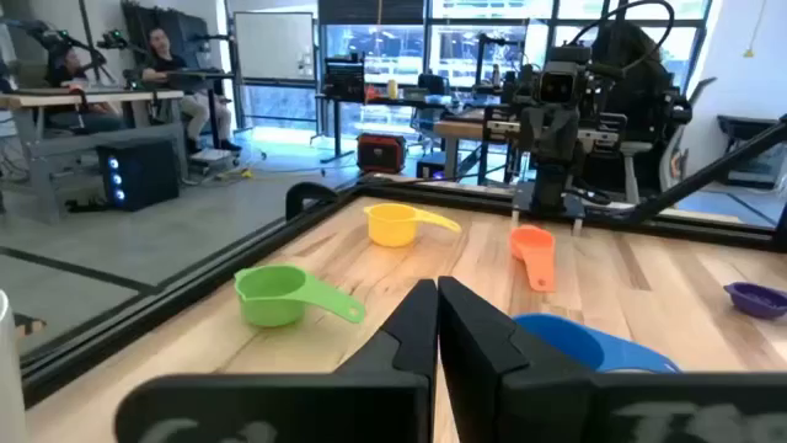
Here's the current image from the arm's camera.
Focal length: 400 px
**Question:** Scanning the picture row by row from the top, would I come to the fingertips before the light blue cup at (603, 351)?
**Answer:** yes

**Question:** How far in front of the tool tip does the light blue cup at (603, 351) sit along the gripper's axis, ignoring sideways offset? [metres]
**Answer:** 0.155 metres

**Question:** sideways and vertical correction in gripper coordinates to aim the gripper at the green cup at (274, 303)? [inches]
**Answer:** left 5.1 inches, then down 5.7 inches

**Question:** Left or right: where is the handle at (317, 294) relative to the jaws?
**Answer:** left

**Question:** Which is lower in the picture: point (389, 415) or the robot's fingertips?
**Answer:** point (389, 415)

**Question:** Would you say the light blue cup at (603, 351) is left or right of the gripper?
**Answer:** right

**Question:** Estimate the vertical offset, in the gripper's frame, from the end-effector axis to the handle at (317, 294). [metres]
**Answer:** down 0.142 metres

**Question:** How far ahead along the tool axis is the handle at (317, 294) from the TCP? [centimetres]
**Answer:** 24.9 centimetres

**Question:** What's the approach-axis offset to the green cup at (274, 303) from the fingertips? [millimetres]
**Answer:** 238 millimetres

